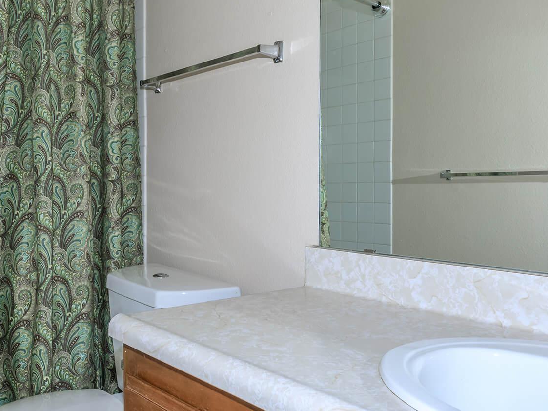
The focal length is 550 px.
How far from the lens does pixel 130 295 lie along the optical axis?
1.57 m

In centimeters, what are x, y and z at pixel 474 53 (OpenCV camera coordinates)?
(36, -28, 115)

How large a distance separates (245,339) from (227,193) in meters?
0.87

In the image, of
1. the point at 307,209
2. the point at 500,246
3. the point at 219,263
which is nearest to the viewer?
the point at 500,246

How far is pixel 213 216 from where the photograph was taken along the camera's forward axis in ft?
5.74

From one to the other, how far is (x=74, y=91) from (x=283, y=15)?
2.53 ft

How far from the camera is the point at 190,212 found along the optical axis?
1847 mm

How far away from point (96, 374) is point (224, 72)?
3.73 feet

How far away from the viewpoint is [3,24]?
1659mm

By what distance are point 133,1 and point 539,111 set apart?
5.04ft

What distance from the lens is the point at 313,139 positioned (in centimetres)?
144

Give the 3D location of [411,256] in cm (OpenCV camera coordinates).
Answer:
(27, 11, 121)

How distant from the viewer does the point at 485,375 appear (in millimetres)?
861

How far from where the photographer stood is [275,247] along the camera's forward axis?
154 centimetres

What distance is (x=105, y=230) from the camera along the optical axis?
1.96 meters

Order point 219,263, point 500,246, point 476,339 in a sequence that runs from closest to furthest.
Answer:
point 476,339 → point 500,246 → point 219,263

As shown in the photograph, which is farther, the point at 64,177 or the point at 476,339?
the point at 64,177

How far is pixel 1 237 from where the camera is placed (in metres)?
1.68

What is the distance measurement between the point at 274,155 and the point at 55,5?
0.97m

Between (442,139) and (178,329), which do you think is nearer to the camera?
(178,329)

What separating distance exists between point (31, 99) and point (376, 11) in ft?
3.70

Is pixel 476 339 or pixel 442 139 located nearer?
pixel 476 339

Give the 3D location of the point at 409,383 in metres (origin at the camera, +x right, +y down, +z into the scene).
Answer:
(0.15, 0.21, 0.68)
